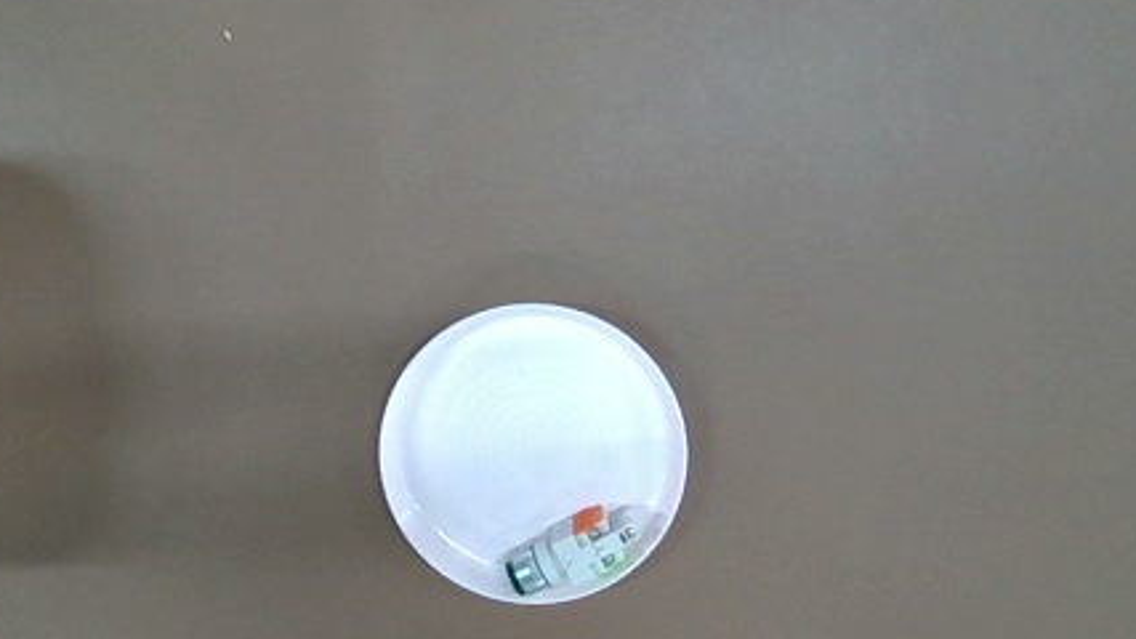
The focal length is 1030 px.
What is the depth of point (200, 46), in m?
0.605
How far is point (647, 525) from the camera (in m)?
0.625
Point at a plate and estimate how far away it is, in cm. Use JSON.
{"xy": [504, 427], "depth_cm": 62.9}
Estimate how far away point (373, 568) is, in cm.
64.9
